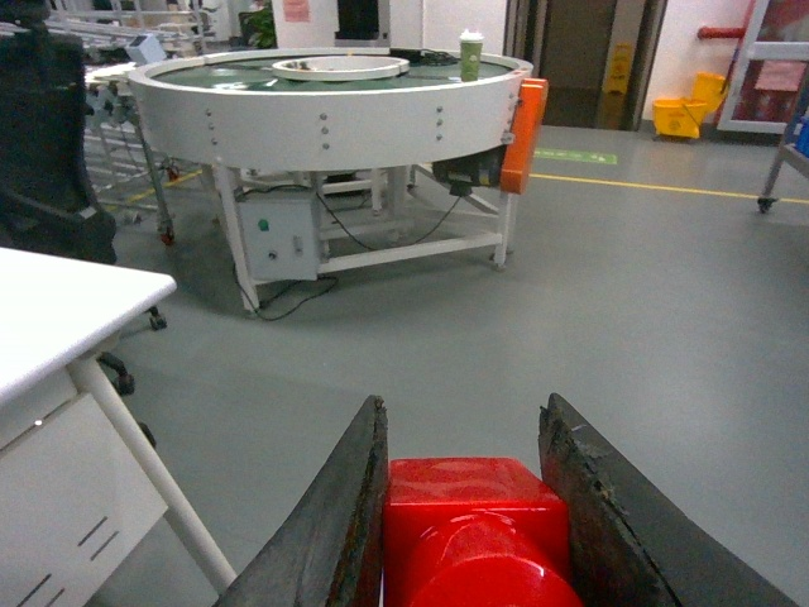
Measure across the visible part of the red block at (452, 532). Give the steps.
Actual span ≈ 2.9 cm
Opposite edges: (383, 532), (568, 532)
Apparent span = 568 − 383 = 185 px
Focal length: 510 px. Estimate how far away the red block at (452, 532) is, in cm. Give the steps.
Distance = focal length × actual span ÷ apparent span = 510 × 2.9 ÷ 185 = 8.0 cm
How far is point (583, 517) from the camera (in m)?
0.07
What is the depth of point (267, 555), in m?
0.06
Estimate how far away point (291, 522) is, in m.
0.07
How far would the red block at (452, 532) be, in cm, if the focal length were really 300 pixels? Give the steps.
Distance = focal length × actual span ÷ apparent span = 300 × 2.9 ÷ 185 = 4.7 cm
